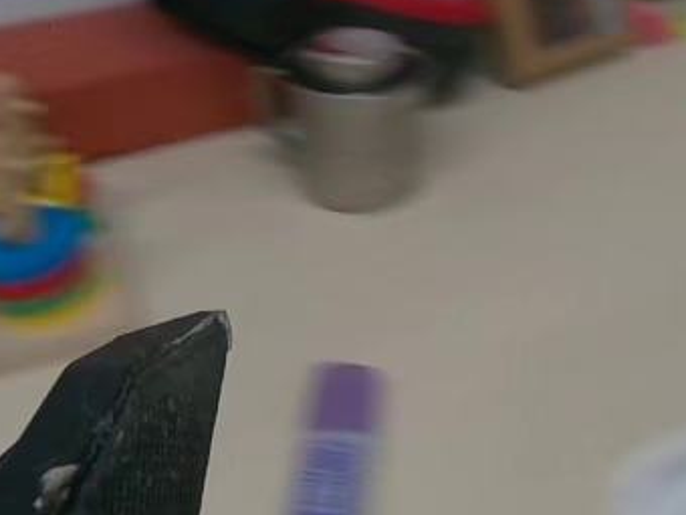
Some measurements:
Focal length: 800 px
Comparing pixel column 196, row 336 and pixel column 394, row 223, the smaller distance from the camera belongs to pixel column 196, row 336.
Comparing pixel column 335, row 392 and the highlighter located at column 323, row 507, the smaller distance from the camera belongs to the highlighter located at column 323, row 507.
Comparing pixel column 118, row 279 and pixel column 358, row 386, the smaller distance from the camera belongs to pixel column 358, row 386.
